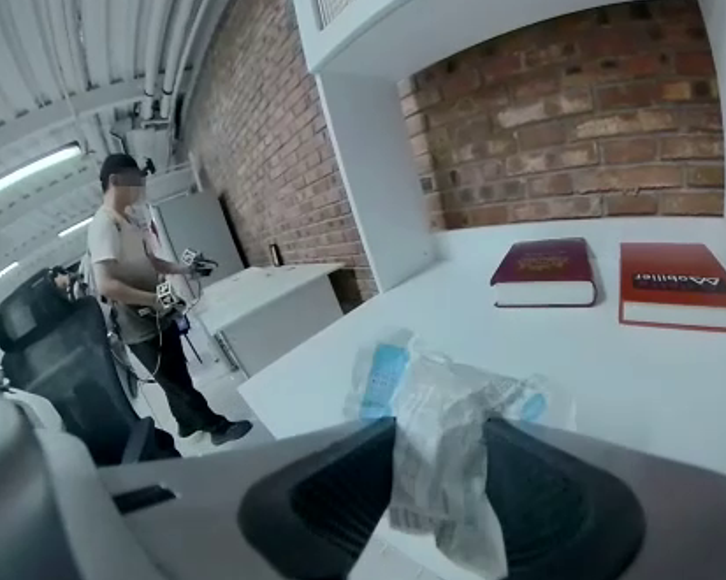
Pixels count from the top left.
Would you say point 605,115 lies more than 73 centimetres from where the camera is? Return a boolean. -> False
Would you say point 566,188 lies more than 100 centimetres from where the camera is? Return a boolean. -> False
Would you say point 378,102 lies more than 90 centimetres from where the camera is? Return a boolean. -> False
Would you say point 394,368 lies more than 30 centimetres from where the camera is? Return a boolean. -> False
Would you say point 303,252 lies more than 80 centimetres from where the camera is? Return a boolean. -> True
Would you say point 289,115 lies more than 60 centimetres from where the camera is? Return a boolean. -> True
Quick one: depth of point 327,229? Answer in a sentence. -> Point 327,229 lies at roughly 127.7 centimetres from the camera.
